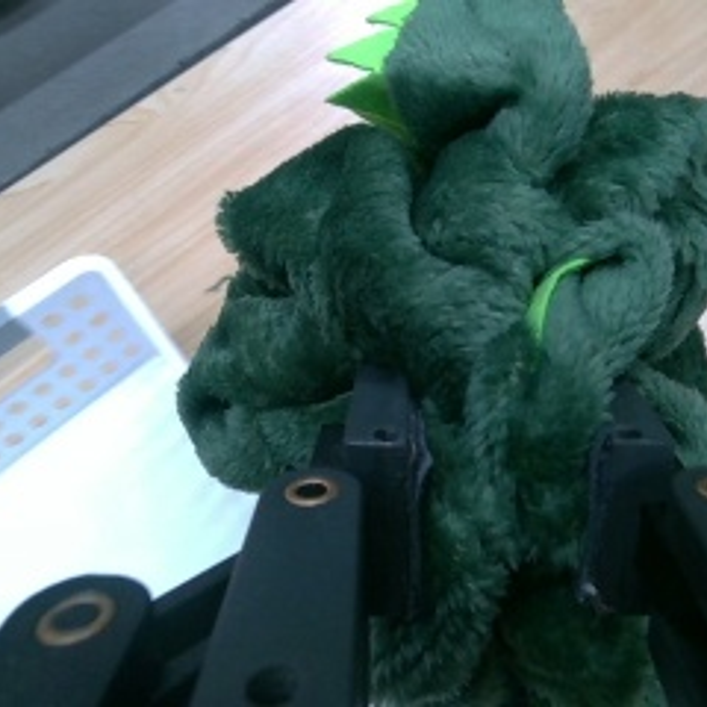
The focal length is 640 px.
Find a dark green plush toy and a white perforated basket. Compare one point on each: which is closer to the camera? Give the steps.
Dark green plush toy: pixel (478, 245), depth ≈ 8.0 cm
White perforated basket: pixel (63, 490), depth ≈ 31.5 cm
Compare the depths: 8.0 < 31.5
Closer: dark green plush toy
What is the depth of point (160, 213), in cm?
39.1
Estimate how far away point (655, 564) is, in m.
0.074
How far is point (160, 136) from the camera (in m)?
0.421
